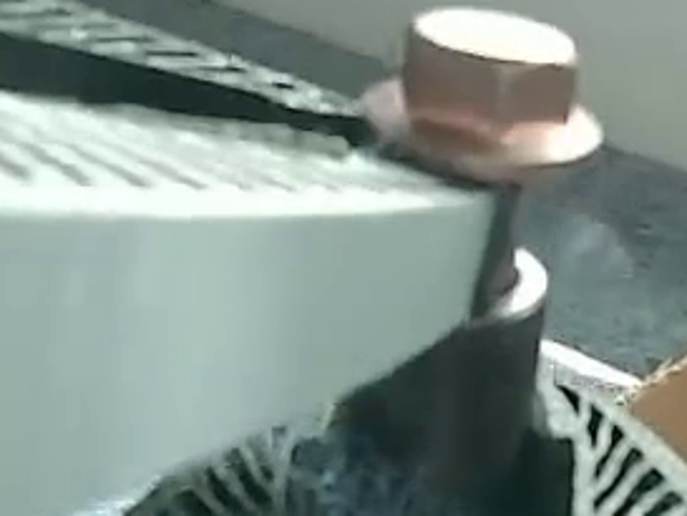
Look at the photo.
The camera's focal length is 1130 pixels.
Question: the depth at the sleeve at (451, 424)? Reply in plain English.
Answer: In this image, the depth of the sleeve at (451, 424) is roughly 0.105 m.

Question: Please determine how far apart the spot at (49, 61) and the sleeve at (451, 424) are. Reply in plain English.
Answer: As the crow flies, the spot at (49, 61) to the sleeve at (451, 424) is 0.047 m.

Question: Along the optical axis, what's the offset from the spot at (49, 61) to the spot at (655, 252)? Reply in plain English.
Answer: The depth of the spot at (655, 252) exceeds that of the spot at (49, 61) by 0.327 m.

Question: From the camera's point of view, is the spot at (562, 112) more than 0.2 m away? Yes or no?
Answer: No.

